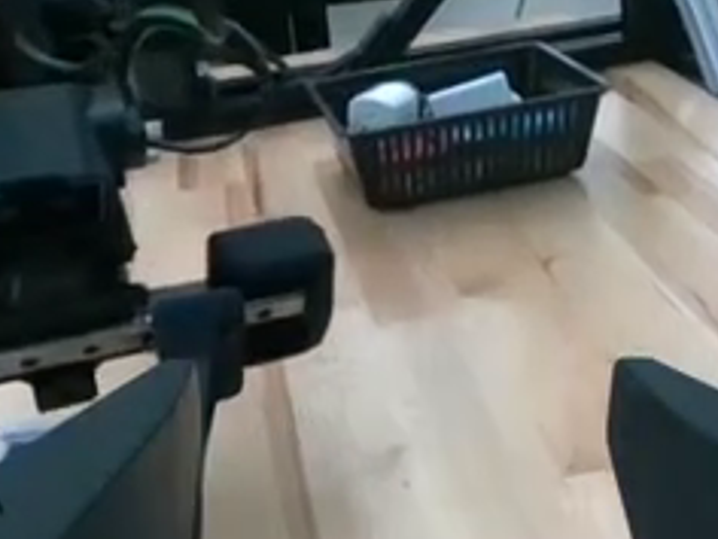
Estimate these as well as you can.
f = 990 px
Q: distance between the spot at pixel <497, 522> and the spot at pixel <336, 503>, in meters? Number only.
0.056
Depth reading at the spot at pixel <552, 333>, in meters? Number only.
0.429
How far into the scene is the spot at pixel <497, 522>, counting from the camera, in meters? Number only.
0.333
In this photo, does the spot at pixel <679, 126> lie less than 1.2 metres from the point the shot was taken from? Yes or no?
yes
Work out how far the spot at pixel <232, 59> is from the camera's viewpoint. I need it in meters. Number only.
0.760
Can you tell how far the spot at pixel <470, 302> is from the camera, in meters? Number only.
0.461
